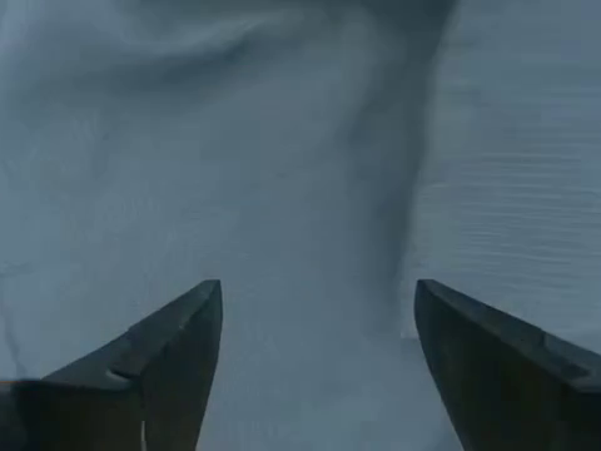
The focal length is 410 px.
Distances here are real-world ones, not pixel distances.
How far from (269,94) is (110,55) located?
0.085 metres

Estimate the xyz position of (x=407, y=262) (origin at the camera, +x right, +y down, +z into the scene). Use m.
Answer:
(0.047, 0.016, 0.180)

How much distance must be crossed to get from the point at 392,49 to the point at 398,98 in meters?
0.024

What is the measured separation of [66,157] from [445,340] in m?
0.191

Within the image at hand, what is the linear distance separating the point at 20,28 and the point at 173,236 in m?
0.141

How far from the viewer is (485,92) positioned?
0.187 metres

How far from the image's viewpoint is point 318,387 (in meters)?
0.176

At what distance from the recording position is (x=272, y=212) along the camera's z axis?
18.6 cm

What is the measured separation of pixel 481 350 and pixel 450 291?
2.4 centimetres

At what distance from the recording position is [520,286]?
0.580 ft

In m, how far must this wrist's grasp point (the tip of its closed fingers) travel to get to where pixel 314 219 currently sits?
0.078

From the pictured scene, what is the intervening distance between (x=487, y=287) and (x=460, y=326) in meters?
0.106

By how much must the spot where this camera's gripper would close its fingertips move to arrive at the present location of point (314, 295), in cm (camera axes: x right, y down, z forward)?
(0.1, 1.2, 7.1)

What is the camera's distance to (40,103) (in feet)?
0.653

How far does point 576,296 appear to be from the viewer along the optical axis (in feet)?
0.575

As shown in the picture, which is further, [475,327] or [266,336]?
[266,336]

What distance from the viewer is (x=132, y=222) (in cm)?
18.9

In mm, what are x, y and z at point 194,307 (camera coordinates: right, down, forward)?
(-22, 17, 83)

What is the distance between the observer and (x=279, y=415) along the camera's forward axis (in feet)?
0.574

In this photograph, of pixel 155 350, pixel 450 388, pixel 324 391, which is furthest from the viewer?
pixel 324 391

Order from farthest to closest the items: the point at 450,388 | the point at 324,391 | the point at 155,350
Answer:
the point at 324,391 > the point at 450,388 > the point at 155,350

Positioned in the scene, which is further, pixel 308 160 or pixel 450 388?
pixel 308 160

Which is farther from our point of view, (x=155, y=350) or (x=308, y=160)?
(x=308, y=160)

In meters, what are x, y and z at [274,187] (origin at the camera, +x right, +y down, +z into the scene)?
(-0.012, -0.018, 0.187)

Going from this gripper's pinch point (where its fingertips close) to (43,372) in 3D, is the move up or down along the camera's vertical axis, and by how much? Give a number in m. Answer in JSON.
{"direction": "down", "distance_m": 0.050}

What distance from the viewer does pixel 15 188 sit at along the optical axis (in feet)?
0.638

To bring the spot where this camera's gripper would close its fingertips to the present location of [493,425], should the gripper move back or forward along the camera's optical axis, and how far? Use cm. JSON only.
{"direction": "back", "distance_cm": 3.7}
